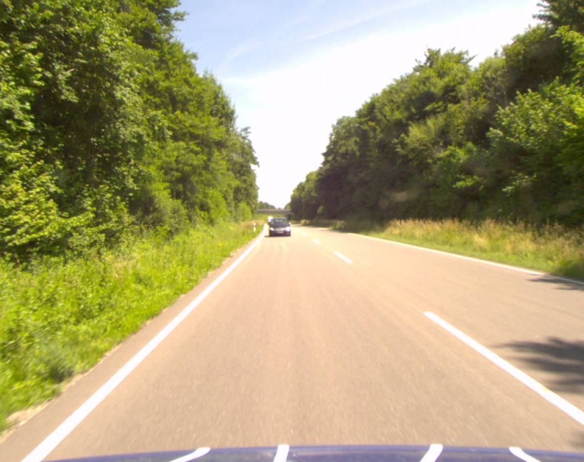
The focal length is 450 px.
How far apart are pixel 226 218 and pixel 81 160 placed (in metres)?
34.2

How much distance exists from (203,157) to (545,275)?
22570 millimetres

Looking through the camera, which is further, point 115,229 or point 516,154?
point 516,154

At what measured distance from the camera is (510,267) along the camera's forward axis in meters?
13.1

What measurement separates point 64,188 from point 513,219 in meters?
19.7

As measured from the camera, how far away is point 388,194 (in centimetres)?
4570

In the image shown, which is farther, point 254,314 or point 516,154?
point 516,154

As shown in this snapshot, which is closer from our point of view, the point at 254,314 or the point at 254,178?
the point at 254,314

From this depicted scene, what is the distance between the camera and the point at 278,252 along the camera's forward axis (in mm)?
20532

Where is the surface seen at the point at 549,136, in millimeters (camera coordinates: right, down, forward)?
(11669, -4307, 20609)

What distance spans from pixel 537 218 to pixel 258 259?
42.1 ft

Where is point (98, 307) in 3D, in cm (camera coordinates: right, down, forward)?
(-324, 128, 754)

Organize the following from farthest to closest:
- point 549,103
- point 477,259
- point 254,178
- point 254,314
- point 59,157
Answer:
point 254,178 > point 549,103 > point 477,259 > point 59,157 > point 254,314

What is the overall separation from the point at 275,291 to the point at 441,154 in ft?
86.9

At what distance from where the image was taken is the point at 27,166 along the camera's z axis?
1139 cm

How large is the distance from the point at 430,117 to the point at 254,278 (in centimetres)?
3155

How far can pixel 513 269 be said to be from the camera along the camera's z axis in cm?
1285

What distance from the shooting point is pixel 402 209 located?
132ft

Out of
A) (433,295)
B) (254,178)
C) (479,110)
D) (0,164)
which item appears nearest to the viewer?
(433,295)

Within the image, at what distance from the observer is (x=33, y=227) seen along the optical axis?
989 centimetres

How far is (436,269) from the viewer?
42.5 ft

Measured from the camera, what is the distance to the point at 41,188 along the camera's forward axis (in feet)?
37.8

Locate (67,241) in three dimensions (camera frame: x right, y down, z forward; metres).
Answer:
(-6.44, 0.30, 12.85)
